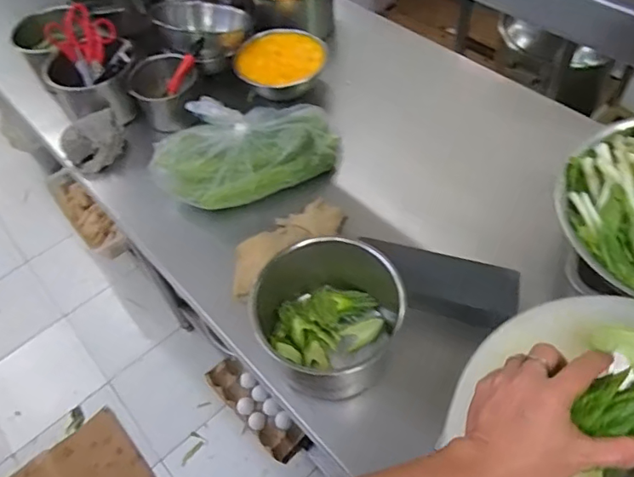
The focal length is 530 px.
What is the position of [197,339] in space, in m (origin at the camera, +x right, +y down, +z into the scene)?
(-0.378, 0.319, 1.684)

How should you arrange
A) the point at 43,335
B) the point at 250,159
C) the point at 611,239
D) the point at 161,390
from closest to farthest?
the point at 611,239
the point at 250,159
the point at 161,390
the point at 43,335

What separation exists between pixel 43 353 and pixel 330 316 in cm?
141.5

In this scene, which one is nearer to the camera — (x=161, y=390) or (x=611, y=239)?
(x=611, y=239)

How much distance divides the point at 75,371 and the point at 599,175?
5.244ft

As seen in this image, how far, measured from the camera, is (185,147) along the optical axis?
0.801 meters

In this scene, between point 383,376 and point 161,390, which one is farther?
point 161,390

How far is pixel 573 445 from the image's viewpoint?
423 mm

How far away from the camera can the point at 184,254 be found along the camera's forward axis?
3.216ft

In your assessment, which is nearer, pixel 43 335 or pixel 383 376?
pixel 383 376

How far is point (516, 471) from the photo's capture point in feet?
1.384

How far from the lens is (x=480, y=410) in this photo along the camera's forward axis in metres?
0.469

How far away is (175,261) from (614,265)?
2.330 ft

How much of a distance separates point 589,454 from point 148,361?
148.0 centimetres

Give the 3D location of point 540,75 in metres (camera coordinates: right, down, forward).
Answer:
(0.724, -0.528, 1.696)

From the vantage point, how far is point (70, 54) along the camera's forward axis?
982 millimetres

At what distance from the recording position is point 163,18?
1.005 meters

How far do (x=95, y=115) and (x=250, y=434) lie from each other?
978 mm

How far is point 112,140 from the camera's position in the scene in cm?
93.8

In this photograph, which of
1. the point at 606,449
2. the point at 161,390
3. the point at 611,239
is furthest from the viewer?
the point at 161,390

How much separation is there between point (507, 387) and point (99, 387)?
1502mm

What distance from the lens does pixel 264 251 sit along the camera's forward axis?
2.516 feet

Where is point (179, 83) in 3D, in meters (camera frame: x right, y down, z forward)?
(-0.254, -0.288, 0.972)
